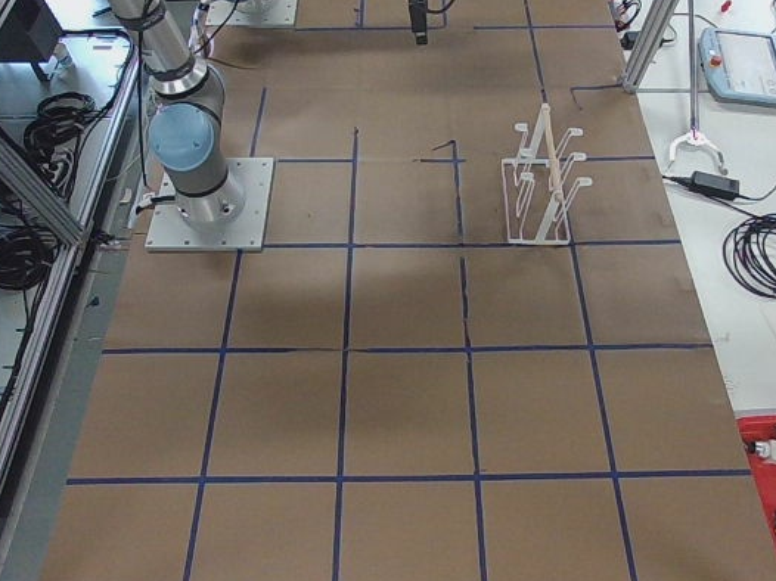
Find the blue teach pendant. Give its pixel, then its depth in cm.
(736, 67), 152.4 cm
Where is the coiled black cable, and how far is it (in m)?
(773, 255), 1.244 m
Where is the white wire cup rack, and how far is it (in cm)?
(531, 217), 120.2 cm
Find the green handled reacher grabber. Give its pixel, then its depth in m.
(694, 136), 1.404 m
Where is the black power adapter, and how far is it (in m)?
(702, 182), 1.337 m
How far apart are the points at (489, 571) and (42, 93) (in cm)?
256.9
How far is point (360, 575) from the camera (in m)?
0.87
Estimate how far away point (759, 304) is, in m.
1.18
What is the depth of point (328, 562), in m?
0.88
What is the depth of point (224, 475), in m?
0.95
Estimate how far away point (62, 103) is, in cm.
231.3
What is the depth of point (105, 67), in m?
2.42
